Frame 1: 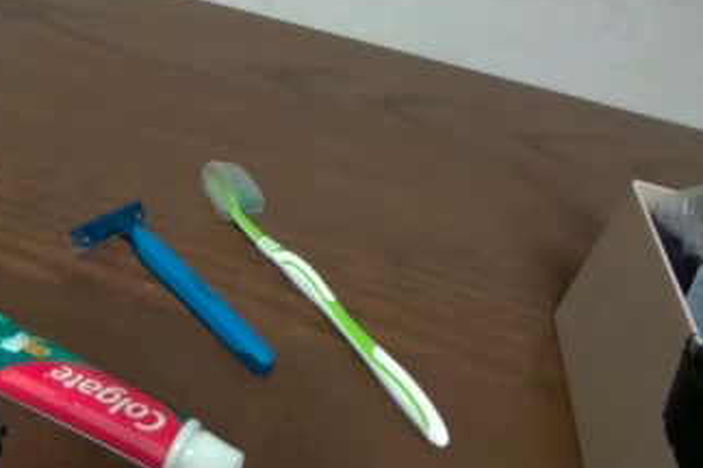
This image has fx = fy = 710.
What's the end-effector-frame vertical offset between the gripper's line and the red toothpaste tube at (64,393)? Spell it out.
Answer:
down: one hundred twenty-three millimetres
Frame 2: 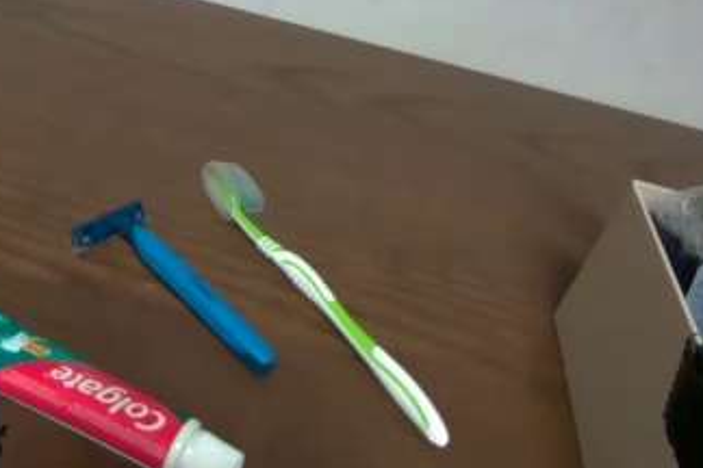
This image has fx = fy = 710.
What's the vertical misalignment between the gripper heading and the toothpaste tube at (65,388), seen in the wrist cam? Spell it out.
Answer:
down: one hundred twenty-two millimetres
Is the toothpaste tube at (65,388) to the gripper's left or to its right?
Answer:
left
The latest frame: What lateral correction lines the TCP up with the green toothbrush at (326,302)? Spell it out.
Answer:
right: three millimetres
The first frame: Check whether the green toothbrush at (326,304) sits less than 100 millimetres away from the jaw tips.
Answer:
nope
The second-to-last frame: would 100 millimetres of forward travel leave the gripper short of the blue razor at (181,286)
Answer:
yep
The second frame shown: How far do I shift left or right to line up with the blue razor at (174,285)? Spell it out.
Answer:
left: sixty-six millimetres
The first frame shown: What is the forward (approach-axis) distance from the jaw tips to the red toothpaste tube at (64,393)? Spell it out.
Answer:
one hundred seventeen millimetres
